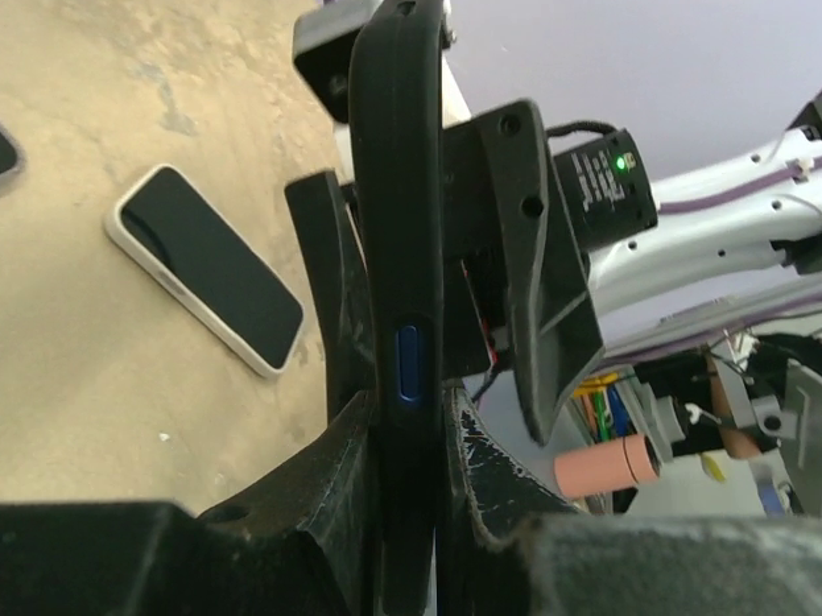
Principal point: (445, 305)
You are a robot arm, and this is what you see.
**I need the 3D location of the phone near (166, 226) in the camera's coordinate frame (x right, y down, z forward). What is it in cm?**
(-17.3, -4.9, 35.0)

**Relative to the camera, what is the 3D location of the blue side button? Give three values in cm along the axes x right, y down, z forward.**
(-0.6, 0.5, 9.4)

